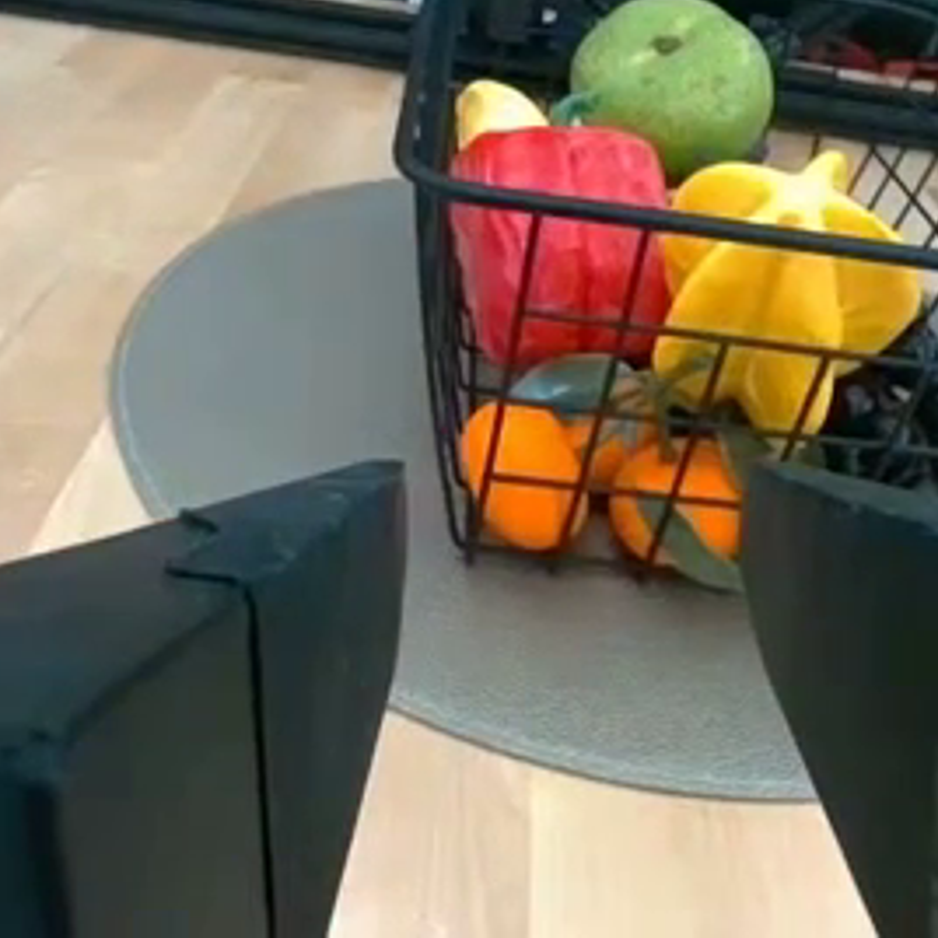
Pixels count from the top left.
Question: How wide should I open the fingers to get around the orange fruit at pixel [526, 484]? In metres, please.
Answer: Somewhere near 0.033 m.

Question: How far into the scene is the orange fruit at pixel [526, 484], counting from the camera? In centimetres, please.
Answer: 31.8 cm.

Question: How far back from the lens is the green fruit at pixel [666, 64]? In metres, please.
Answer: 0.445 m or so.

